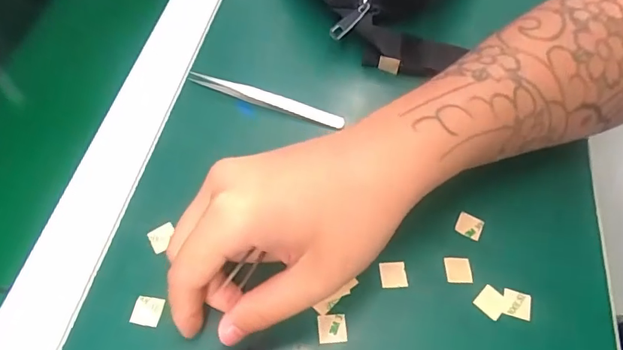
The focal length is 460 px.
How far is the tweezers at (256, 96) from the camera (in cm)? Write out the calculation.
Edges: (188, 75), (344, 124)
Actual span across the line of sight ≈ 11.7 cm
Span in the image = √((344 − 188)² + (124 − 75)²) = 164 px
Depth = focal length × actual span ÷ span in the image = 460 × 11.7 ÷ 164 = 32.8 cm
